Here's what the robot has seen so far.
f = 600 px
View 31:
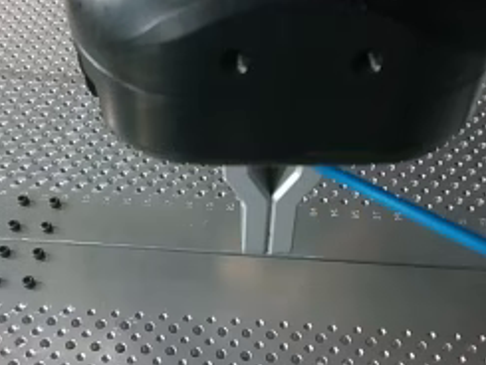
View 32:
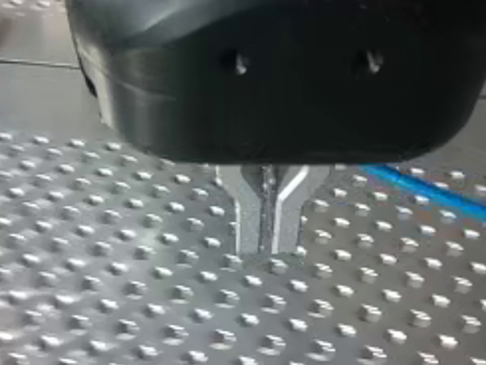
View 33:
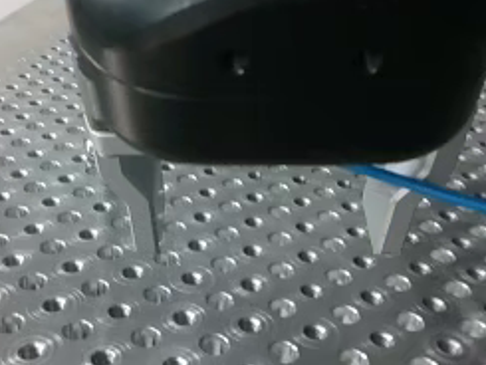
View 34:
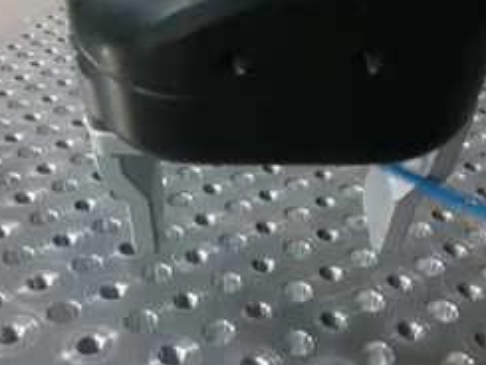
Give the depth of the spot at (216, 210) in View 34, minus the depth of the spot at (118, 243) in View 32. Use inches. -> -3.0
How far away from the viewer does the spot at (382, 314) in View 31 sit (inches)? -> 19.9
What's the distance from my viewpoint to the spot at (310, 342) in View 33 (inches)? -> 7.0
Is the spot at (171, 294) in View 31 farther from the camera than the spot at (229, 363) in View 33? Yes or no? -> Yes.
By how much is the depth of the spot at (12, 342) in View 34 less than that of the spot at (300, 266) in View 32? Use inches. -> 5.0
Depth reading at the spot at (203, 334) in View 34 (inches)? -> 5.9
